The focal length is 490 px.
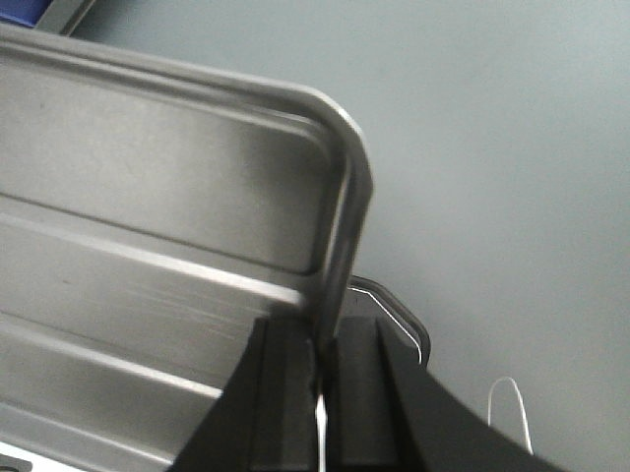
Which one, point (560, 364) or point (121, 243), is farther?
point (560, 364)

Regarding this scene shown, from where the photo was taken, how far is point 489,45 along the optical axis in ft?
3.43

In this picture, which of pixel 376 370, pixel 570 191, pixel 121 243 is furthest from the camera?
pixel 570 191

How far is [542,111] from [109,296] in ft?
3.01

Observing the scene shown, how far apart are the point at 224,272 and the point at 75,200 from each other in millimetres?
43

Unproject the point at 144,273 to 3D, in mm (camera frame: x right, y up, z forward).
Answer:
(-44, -14, 127)

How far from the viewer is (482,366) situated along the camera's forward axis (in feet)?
3.69

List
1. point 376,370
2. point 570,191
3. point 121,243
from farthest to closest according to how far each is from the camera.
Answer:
point 570,191, point 121,243, point 376,370

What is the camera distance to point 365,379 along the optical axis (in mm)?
92

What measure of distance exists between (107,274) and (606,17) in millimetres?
1024

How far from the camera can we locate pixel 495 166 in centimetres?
90.9

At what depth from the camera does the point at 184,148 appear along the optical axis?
11.6 centimetres

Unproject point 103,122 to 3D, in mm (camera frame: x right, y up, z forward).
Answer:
(-51, 23, 118)

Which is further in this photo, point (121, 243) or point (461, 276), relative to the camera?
point (461, 276)

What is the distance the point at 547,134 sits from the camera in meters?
0.89

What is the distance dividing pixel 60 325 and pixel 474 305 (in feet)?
2.96

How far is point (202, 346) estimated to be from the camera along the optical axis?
0.13 metres

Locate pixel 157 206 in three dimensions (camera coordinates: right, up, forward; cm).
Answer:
(-3.8, 0.3, 12.0)

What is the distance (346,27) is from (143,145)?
90.4cm

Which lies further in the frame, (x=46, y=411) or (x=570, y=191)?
(x=570, y=191)

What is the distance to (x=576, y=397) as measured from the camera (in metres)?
0.93

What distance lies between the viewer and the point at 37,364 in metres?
0.15

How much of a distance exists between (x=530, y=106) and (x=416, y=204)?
0.27m
